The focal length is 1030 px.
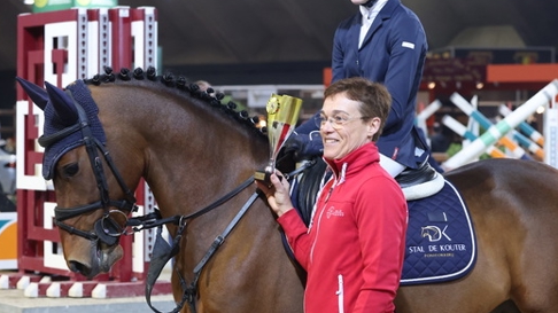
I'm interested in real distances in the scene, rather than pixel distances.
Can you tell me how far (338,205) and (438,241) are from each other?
1037mm

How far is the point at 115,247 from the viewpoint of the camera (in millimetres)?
3244

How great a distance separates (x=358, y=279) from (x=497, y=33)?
2401cm

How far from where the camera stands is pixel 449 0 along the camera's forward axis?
83.6ft

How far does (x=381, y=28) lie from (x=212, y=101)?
63 cm

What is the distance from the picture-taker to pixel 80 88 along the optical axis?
10.7ft

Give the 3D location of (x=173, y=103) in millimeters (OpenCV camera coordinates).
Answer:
(-350, -176, 3443)

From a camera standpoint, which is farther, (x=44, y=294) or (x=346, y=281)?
(x=44, y=294)

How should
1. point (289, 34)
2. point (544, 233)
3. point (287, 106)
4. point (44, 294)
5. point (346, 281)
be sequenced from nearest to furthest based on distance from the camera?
point (346, 281)
point (287, 106)
point (544, 233)
point (44, 294)
point (289, 34)

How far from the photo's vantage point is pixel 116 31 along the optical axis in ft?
18.8

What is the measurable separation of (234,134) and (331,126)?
1024 millimetres

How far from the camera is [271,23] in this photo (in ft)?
94.7

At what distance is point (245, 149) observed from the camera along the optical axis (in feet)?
11.4

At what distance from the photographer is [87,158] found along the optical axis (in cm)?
320

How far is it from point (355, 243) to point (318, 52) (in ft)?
86.2

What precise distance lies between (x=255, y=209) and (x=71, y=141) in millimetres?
615

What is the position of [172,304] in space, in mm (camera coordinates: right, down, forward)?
(-567, 791, 5502)

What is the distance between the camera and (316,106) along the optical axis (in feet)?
72.2

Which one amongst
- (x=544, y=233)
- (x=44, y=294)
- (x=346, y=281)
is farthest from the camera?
(x=44, y=294)

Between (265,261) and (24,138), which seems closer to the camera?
(265,261)

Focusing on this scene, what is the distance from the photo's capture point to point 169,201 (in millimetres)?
3357

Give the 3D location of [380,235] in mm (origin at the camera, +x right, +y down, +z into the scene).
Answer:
(235, 183, 2383)

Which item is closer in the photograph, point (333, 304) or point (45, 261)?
point (333, 304)
